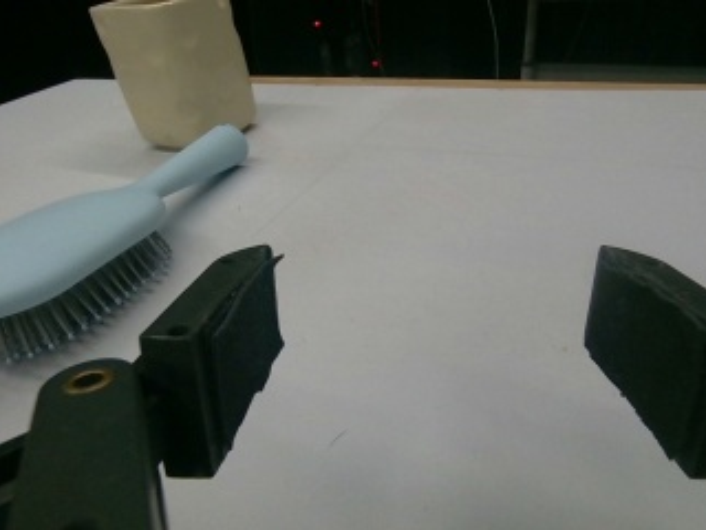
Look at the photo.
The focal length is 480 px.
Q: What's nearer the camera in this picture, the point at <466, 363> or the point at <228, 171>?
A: The point at <466, 363>.
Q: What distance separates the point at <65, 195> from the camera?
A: 14.2 in.
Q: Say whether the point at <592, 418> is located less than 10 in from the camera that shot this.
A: Yes.
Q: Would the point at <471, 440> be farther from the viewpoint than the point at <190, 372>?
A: Yes.
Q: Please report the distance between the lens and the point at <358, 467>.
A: 6.0 in.
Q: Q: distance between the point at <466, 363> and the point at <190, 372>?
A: 5.1 in.
